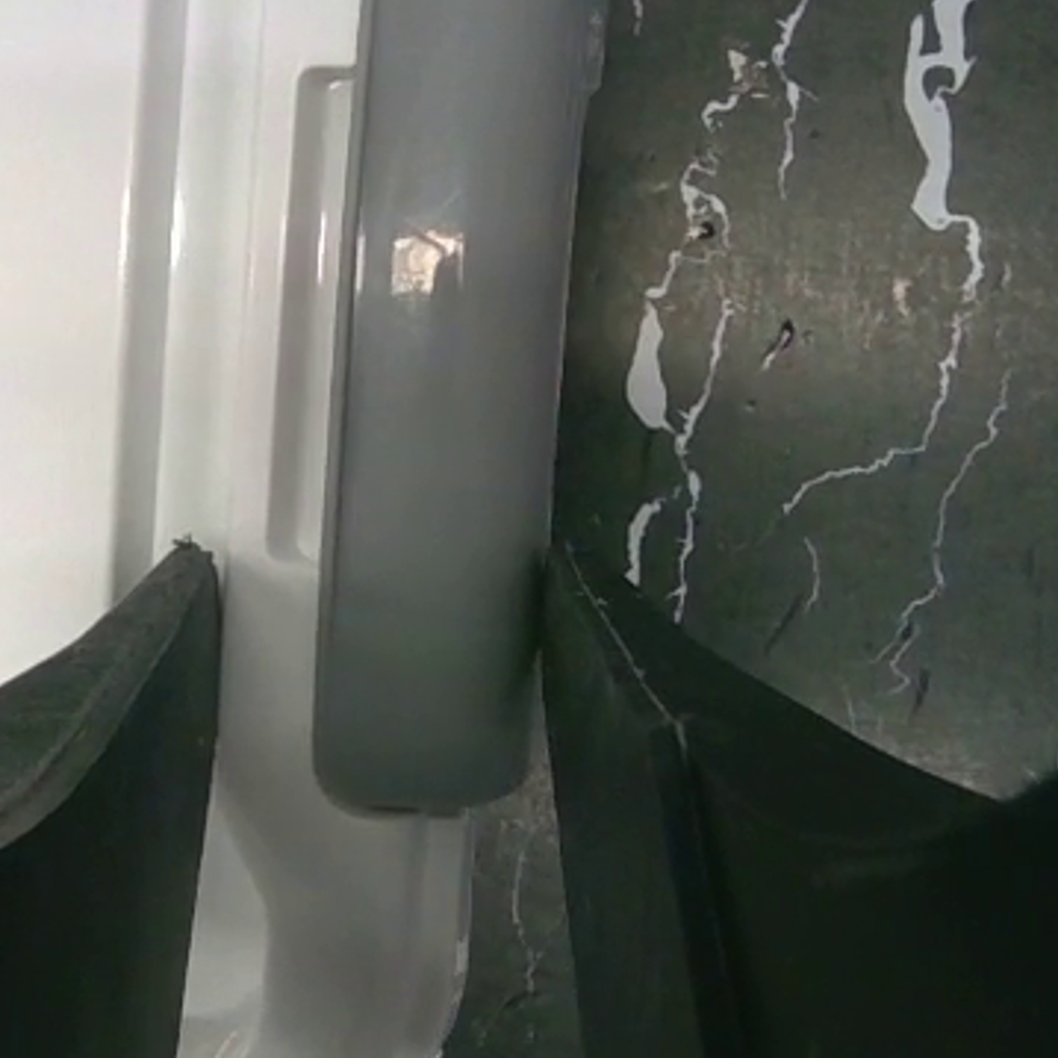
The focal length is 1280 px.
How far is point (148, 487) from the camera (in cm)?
15.2
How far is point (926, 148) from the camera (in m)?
0.273
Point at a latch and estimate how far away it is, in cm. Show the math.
Location: (440, 307)
Opposite edges: (346, 309), (564, 326)
Size in pixels = sqrt((564 - 346)**2 + (326 - 309)**2) = 219 px
True size ~ 2.5 cm
Depth = focal length * true size / size in pixels = 1280 * 2.5 / 219 = 14.6 cm
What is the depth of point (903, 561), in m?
0.276
